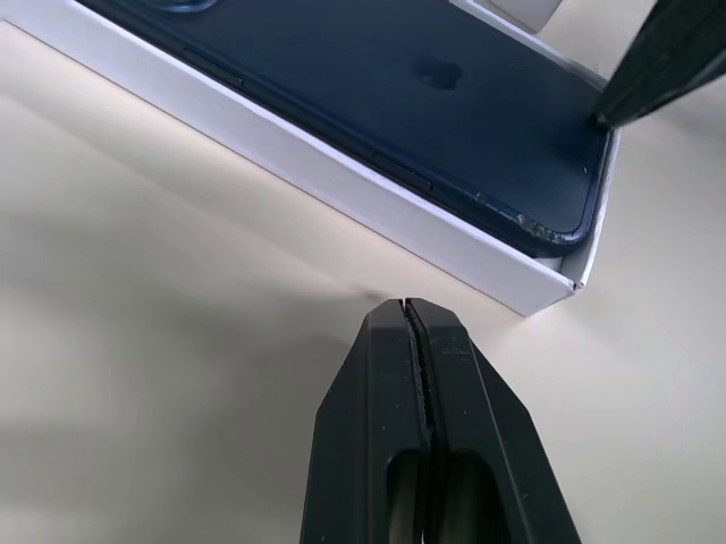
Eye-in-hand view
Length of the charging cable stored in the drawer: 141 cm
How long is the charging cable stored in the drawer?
141 cm

Could you check if pixel (566,74) is closer to the camera than 5.8 centimeters? (yes/no)
no

Determine whether the white box at (339,181) or pixel (342,387) is closer to the camera.
pixel (342,387)

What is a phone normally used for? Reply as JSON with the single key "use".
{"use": "making calls, sending messages and running apps"}

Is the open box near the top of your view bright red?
No, the box is white.

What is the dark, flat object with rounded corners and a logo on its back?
A smartphone

